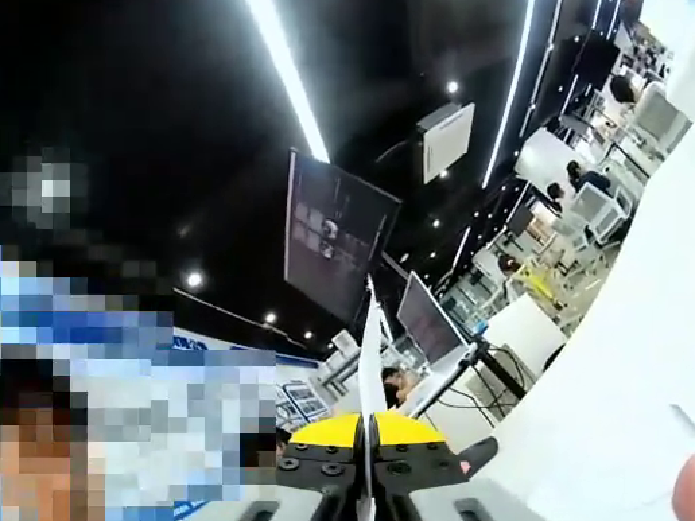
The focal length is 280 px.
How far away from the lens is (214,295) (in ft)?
9.618

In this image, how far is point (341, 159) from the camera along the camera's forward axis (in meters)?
2.774

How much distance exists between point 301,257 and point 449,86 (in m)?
2.955

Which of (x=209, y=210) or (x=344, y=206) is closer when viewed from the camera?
(x=344, y=206)

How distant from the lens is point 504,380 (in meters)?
0.702

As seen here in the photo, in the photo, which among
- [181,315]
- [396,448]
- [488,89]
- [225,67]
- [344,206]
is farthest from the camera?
[488,89]

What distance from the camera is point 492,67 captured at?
9.078ft

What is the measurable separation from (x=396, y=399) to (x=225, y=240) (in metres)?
2.704

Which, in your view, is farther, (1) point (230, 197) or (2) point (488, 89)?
(2) point (488, 89)

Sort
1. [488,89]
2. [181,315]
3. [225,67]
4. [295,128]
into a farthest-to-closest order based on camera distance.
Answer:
[488,89] → [181,315] → [295,128] → [225,67]

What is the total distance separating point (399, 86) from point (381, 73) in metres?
0.303

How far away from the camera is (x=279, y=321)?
4123 millimetres

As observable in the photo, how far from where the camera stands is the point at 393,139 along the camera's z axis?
2966 millimetres

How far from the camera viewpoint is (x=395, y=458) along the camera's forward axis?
0.222ft

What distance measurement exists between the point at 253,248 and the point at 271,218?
0.388 m

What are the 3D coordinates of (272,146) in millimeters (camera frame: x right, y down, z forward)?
(-631, -967, 2184)

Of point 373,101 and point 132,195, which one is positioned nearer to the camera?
point 132,195

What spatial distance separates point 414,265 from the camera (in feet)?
17.053

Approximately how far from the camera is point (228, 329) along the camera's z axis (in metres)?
3.357

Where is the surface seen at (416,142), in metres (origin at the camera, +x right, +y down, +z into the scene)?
(0.768, -1.371, 2.970)

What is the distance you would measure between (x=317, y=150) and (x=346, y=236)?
1521mm

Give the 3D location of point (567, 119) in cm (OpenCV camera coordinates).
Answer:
(258.9, -181.2, 232.0)

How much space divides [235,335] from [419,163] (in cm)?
318.6
